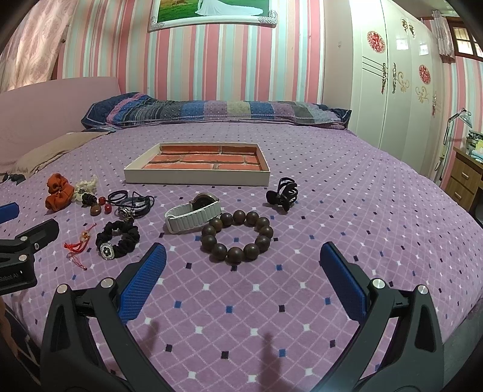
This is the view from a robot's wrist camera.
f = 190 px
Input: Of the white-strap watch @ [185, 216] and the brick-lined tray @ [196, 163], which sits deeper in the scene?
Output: the brick-lined tray
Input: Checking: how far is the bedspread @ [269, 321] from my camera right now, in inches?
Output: 5.9 inches
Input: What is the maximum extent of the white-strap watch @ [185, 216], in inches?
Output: 3.4 inches
